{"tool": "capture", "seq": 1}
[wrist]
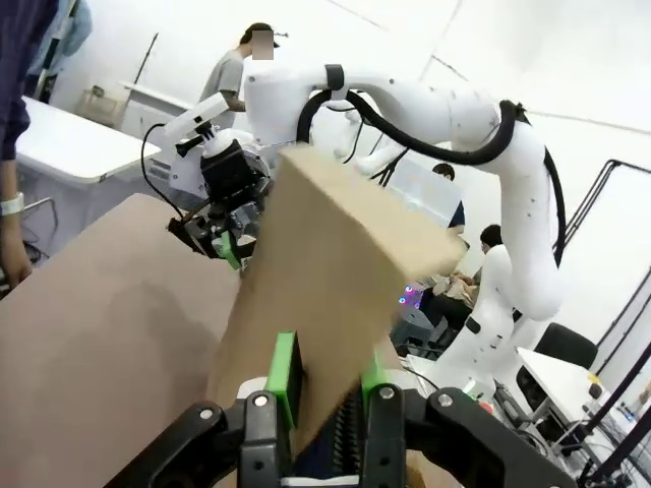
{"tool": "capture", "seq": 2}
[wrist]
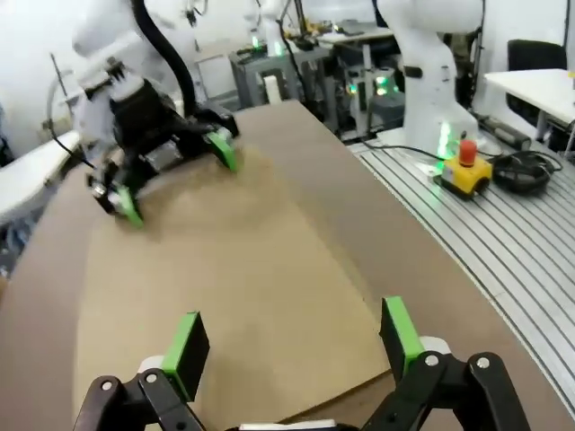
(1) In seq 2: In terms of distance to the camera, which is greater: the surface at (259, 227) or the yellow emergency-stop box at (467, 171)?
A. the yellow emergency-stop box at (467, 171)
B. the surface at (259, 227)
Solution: A. the yellow emergency-stop box at (467, 171)
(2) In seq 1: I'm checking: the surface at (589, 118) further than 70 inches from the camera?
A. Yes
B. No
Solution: A. Yes
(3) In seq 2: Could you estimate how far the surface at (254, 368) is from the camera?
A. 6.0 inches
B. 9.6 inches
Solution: A. 6.0 inches
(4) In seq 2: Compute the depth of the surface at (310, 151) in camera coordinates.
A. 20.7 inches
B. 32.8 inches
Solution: A. 20.7 inches
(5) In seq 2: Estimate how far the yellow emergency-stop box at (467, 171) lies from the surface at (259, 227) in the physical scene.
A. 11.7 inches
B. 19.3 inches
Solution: B. 19.3 inches
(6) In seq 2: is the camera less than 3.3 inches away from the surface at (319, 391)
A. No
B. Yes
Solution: A. No
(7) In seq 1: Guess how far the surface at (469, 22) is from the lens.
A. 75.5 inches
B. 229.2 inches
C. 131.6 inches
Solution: C. 131.6 inches
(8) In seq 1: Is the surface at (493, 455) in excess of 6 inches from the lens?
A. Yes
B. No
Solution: B. No
